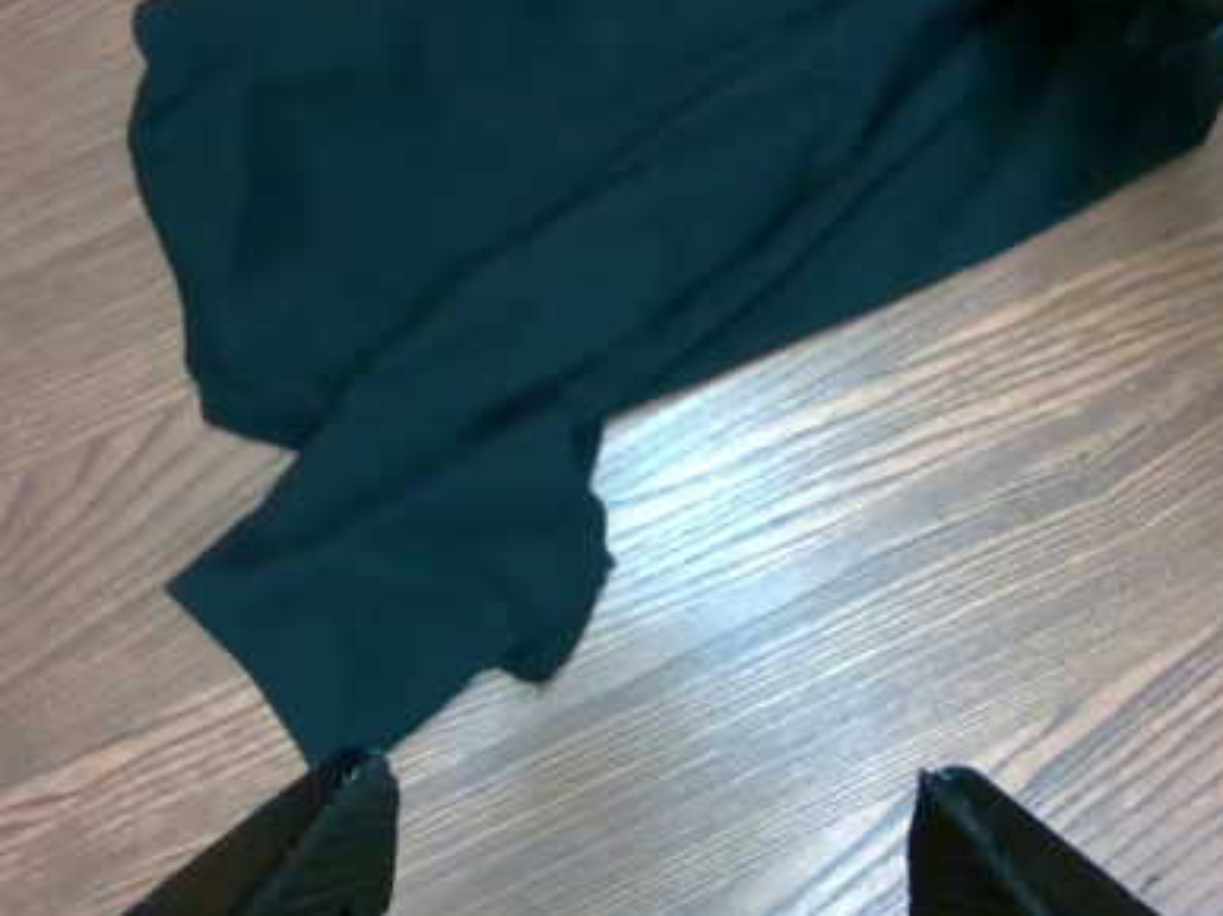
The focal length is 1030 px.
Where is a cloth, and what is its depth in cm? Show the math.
Pixel: (556, 156)
Opposite edges: (199, 386), (1156, 163)
Size in the image = sqrt((1156 - 199)^2 + (386 - 163)^2) = 983 px
Actual size: about 45.0 cm
Depth = focal length * actual size / size in the image = 1030 * 45.0 / 983 = 47.2 cm
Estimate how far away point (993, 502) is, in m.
0.45
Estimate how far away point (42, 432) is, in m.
0.45
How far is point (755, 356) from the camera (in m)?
0.46
